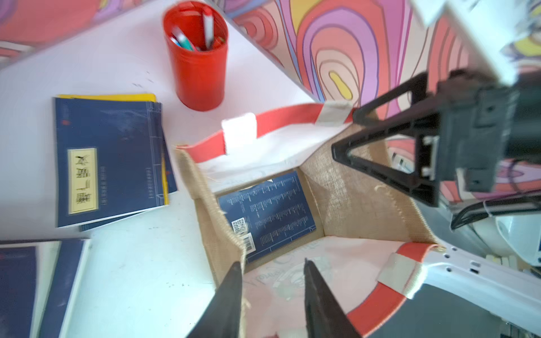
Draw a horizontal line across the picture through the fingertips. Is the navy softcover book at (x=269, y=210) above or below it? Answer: The navy softcover book at (x=269, y=210) appears above the fingertips in the picture.
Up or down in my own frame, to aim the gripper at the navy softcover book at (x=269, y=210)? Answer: To aim directly at the navy softcover book at (x=269, y=210), the end effector must shift, in its own frame, down.
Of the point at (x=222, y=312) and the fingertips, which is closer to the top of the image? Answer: The fingertips are nearer the top of the image than the point at (x=222, y=312).
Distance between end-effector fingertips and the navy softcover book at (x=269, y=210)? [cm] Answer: The fingertips are 31.6 cm from the navy softcover book at (x=269, y=210).
